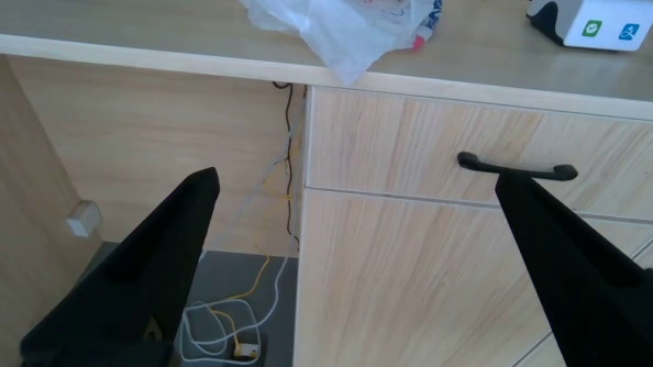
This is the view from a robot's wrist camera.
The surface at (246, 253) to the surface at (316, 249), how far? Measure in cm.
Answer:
My estimate is 85.3 cm.
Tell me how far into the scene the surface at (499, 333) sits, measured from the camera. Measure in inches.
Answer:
I'd say 24.6 in.
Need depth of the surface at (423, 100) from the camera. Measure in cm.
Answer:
The depth is 36.0 cm.
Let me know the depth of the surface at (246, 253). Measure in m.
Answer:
Approximately 1.316 m.
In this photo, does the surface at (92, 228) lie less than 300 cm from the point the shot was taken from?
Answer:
yes
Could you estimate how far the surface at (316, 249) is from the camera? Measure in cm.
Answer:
That's 52.4 cm.
